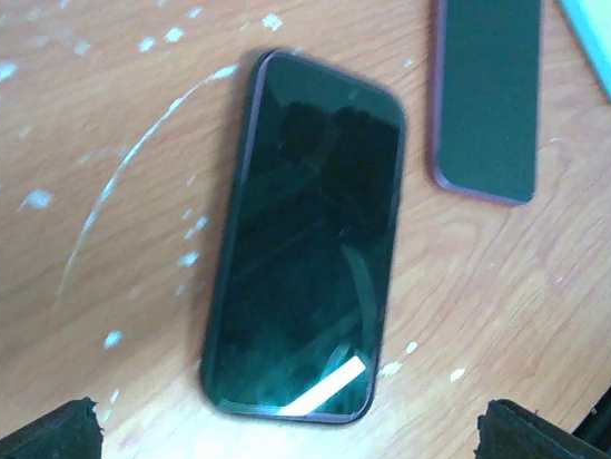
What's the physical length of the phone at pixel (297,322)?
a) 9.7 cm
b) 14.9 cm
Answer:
b
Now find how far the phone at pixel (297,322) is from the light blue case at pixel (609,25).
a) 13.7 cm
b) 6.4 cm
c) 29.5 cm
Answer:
c
